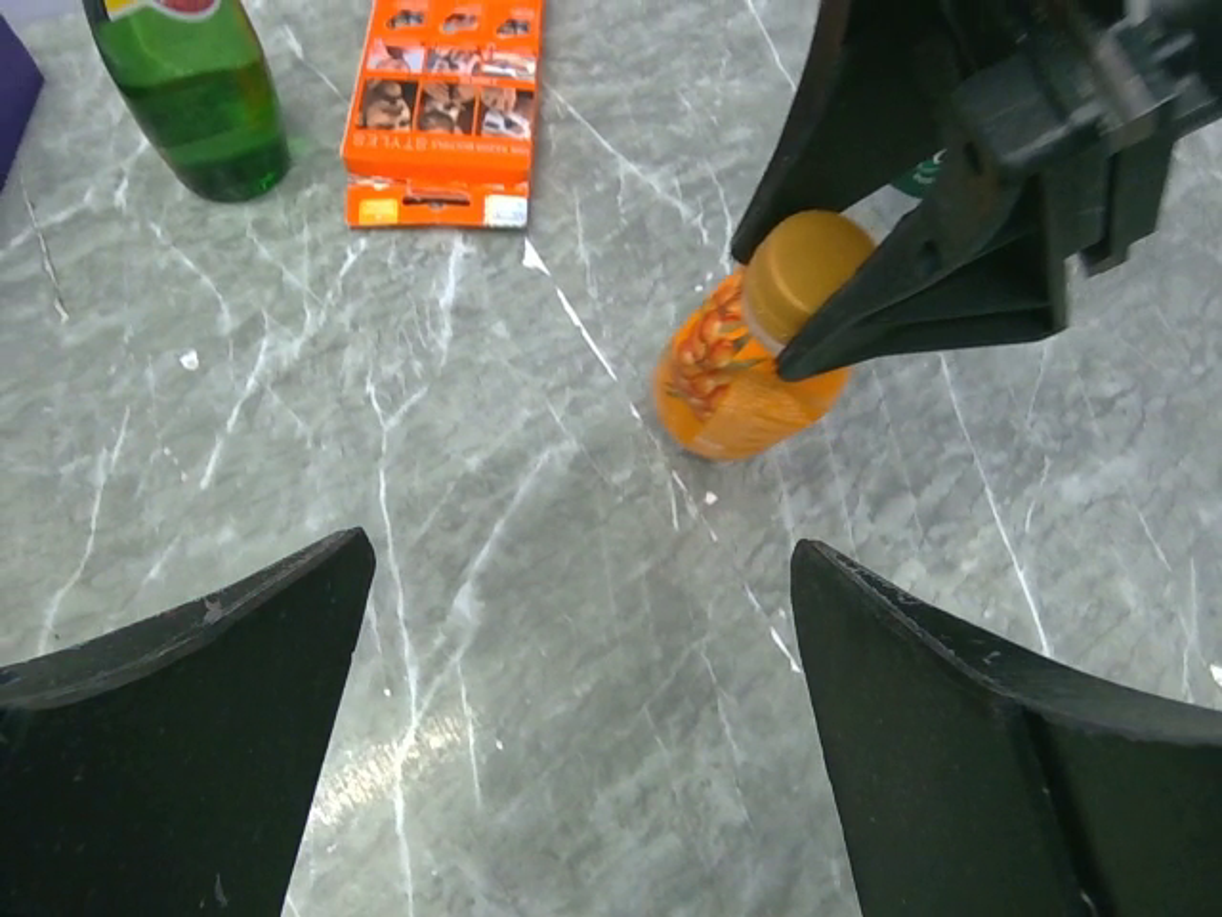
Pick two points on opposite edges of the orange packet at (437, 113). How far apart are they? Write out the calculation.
Actual size ≈ 10.0 cm
Edge pixels: (350, 113), (535, 113)
Apparent size = 535 - 350 = 185 px
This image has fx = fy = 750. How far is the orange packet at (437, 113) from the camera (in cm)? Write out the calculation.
Depth = focal length · actual size / apparent size = 750 · 10.0 / 185 = 40.5 cm
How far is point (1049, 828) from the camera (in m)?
0.06
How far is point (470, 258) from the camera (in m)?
0.40
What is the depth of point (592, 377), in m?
0.37
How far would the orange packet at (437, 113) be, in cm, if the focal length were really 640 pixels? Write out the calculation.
Depth = focal length · actual size / apparent size = 640 · 10.0 / 185 = 34.6 cm
